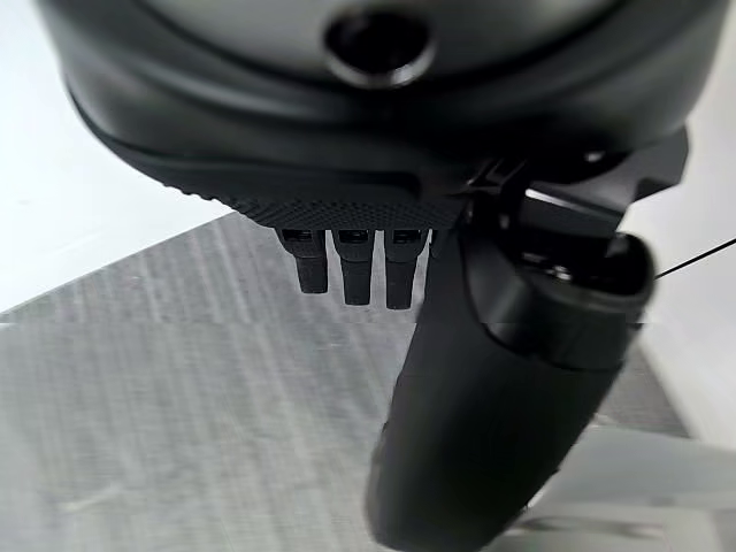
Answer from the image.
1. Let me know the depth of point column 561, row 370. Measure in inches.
2.1 in.
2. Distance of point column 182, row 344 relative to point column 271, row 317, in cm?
16.4 cm.
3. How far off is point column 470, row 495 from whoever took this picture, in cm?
7.4 cm.
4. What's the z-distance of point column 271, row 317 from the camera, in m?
0.586 m.
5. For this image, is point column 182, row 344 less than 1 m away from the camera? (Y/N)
Y.
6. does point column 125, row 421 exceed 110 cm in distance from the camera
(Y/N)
N.
